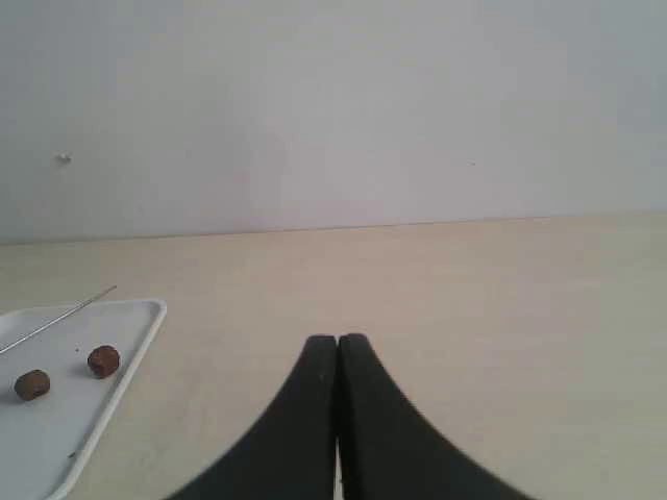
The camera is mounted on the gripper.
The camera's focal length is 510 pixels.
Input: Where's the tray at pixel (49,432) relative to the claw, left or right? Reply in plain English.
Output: Measured against the claw, the tray at pixel (49,432) lies left.
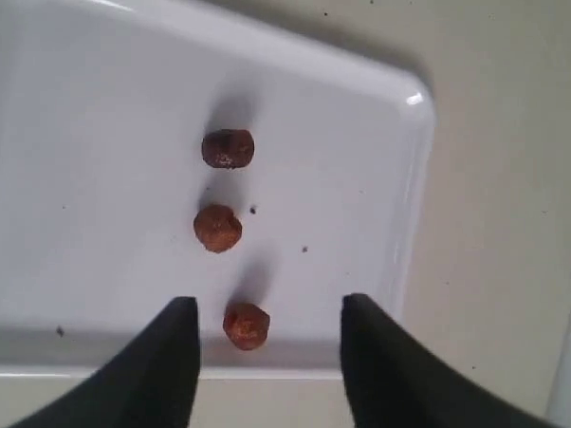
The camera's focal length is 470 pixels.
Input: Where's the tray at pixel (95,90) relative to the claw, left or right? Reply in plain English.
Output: Measured against the claw, the tray at pixel (95,90) lies left.
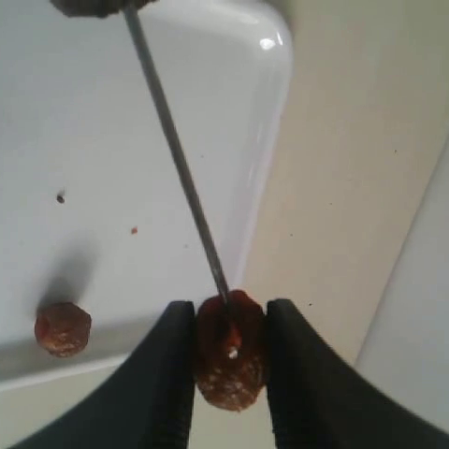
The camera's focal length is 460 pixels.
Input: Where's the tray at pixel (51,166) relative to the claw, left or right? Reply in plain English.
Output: Measured against the claw, the tray at pixel (51,166) lies left.
